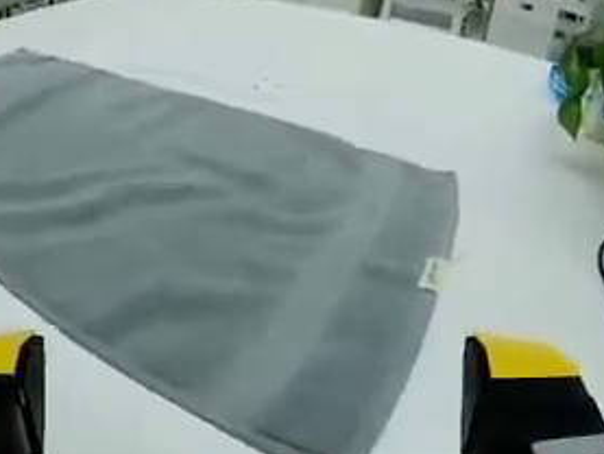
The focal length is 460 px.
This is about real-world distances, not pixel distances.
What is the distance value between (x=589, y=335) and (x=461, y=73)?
1.910 feet

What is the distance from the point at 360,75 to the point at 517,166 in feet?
0.973

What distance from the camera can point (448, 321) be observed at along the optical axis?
1.011 ft

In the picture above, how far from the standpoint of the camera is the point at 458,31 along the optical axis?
7.791 feet

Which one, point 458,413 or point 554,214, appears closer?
point 458,413

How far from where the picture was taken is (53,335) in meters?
0.252

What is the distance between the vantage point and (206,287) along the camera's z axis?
30.7 centimetres

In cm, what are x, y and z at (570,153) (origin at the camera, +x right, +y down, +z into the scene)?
(36.6, -8.0, 54.7)

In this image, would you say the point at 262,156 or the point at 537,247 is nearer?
the point at 537,247

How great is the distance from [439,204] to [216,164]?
0.213m

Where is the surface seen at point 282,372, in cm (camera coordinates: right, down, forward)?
(-0.9, 8.6, 26.4)

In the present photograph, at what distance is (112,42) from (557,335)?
757mm

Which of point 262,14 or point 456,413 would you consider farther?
point 262,14

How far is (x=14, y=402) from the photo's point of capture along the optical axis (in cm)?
7.0

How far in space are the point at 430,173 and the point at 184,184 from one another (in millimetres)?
247

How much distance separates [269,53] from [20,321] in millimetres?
593

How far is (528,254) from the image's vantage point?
373 mm

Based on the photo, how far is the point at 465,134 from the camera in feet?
1.809

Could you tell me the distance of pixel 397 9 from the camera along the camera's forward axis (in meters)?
2.469

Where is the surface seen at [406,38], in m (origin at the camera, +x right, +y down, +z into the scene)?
(0.234, -0.392, 0.914)

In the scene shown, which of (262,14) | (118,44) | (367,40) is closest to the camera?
(118,44)

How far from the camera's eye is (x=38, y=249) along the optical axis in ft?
0.996

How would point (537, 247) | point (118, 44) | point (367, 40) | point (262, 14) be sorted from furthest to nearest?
point (262, 14) > point (367, 40) > point (118, 44) > point (537, 247)
